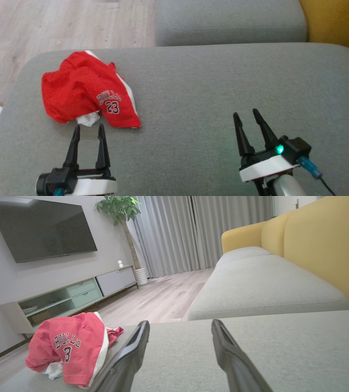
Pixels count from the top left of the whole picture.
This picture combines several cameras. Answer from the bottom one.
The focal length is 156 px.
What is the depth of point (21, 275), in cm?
170.7
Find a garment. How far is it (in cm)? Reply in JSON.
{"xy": [71, 346], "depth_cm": 31.3}
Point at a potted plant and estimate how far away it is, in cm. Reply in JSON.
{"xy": [119, 206], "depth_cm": 280.8}
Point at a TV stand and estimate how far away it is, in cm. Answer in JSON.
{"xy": [71, 296], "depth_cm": 193.9}
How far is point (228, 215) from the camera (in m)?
3.04
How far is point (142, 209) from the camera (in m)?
3.51
